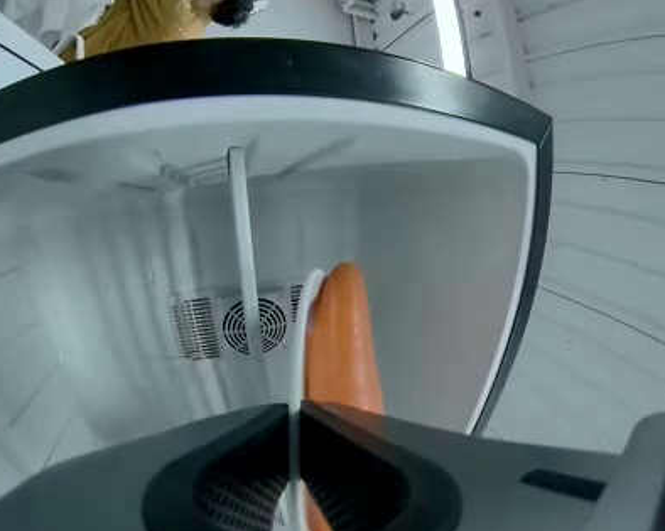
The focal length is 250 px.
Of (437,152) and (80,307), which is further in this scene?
(80,307)

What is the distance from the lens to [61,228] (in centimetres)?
18.8

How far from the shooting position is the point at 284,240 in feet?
0.953

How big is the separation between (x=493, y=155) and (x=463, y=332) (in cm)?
12.1

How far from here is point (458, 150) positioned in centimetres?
12.7

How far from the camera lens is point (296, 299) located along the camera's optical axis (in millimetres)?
315

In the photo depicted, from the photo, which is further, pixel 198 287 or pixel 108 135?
pixel 198 287

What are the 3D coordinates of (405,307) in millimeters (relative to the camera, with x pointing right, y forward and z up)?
(69, 238, -39)

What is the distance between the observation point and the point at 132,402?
0.846 ft

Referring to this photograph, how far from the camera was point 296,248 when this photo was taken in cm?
29.8

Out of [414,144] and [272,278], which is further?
[272,278]

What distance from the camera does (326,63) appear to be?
7.6 cm

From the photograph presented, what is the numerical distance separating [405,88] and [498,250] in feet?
0.372

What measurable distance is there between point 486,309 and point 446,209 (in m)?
0.074

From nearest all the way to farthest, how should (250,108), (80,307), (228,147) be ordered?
(250,108)
(228,147)
(80,307)

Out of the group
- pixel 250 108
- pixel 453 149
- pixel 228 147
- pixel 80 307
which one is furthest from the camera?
pixel 80 307

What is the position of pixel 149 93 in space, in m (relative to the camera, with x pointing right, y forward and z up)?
(-0.055, 0.059, 0.056)

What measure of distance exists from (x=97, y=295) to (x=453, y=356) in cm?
37.2

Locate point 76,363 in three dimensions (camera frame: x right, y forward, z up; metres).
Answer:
(-0.316, 0.210, -0.122)

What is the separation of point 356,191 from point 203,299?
0.726ft

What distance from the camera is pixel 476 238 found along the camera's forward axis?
0.162 meters

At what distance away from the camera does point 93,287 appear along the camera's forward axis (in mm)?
217

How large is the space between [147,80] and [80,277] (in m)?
0.285
